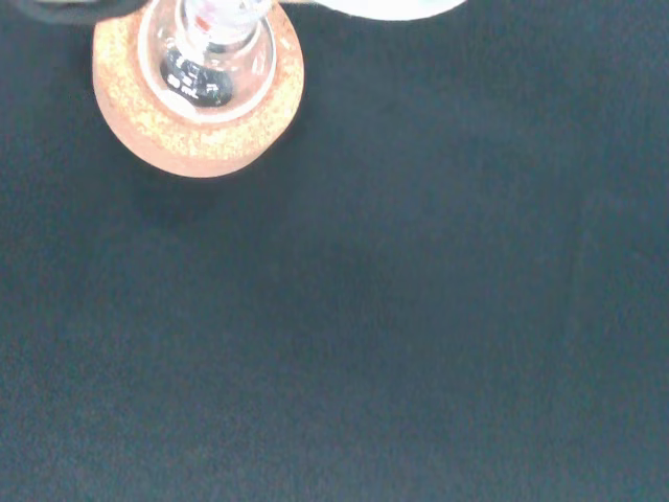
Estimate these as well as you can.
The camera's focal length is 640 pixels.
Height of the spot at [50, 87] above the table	0.0 centimeters
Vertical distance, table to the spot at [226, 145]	2.9 centimeters
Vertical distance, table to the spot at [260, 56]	4.0 centimeters
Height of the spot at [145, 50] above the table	3.4 centimeters
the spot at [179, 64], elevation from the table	3.8 centimeters
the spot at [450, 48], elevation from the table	0.0 centimeters
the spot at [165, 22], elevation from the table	3.9 centimeters
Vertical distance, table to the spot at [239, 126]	3.1 centimeters
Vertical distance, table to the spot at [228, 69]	4.1 centimeters
